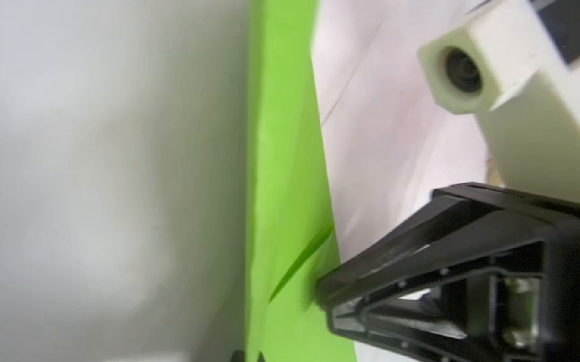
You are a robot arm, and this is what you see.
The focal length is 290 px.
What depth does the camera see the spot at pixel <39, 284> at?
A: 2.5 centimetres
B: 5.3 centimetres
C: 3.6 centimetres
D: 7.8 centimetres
B
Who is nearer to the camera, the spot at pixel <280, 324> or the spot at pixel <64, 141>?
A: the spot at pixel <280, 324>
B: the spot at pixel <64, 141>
B
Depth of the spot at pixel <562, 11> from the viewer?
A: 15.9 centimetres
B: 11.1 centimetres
B
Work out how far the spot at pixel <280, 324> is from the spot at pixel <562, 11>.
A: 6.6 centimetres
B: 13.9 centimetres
B
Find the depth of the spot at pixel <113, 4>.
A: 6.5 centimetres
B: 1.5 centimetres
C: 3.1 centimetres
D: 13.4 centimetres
A
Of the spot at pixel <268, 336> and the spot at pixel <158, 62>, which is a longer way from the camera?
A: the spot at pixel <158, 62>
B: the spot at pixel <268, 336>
B
